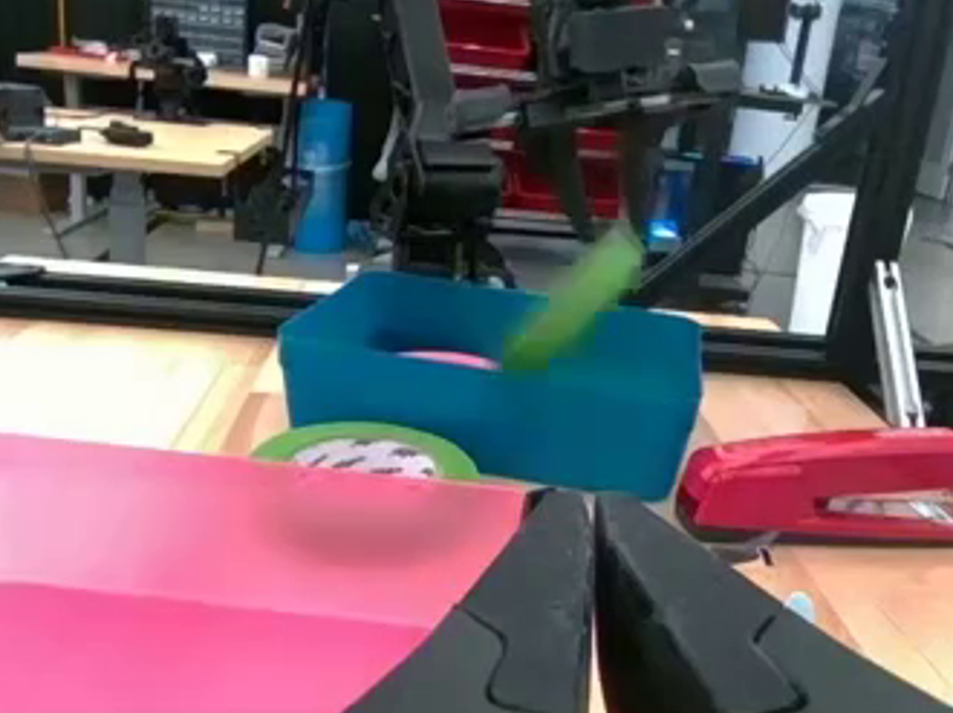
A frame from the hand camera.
**Question:** To keep a napkin apart from the pink tray at (50,581), which side of the photo, right or left, should it be placed on?
**Answer:** Right

**Question:** If the wrist camera were remounted upside down, on which side of the stapler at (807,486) would the gripper show up in its photos, left or right?
**Answer:** Right

